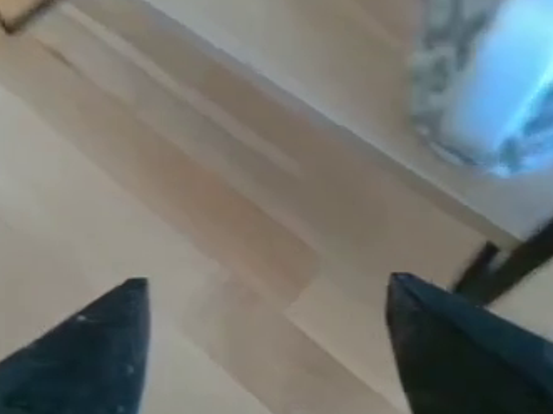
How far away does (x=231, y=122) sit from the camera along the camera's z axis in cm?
40.0

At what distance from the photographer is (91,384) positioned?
6.8cm

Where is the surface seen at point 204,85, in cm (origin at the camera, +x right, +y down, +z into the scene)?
(-5.6, -9.3, 41.5)

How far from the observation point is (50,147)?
38.6 centimetres

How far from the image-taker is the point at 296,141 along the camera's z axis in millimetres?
394

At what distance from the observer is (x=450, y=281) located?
1.147ft

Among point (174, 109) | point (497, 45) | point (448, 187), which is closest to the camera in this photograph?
point (497, 45)

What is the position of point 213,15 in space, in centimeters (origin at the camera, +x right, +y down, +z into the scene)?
(-2.9, -8.7, 24.8)

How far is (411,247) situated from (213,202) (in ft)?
0.436

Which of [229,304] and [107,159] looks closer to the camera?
[229,304]

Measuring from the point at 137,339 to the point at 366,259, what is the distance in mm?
277

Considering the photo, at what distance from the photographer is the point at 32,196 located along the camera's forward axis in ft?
1.204

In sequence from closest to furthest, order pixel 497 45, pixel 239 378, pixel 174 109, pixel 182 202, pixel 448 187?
1. pixel 497 45
2. pixel 448 187
3. pixel 239 378
4. pixel 182 202
5. pixel 174 109

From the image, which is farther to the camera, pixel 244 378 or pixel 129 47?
pixel 129 47

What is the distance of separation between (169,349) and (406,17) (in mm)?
222

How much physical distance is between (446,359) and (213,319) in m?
0.259

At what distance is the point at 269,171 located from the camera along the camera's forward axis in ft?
1.253

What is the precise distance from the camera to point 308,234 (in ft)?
1.185

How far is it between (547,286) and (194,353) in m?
0.219

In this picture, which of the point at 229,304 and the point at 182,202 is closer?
the point at 229,304

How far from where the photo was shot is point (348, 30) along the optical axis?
245 mm

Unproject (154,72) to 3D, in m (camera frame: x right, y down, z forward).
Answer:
(-0.096, -0.105, 0.420)

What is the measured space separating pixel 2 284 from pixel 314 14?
0.836ft
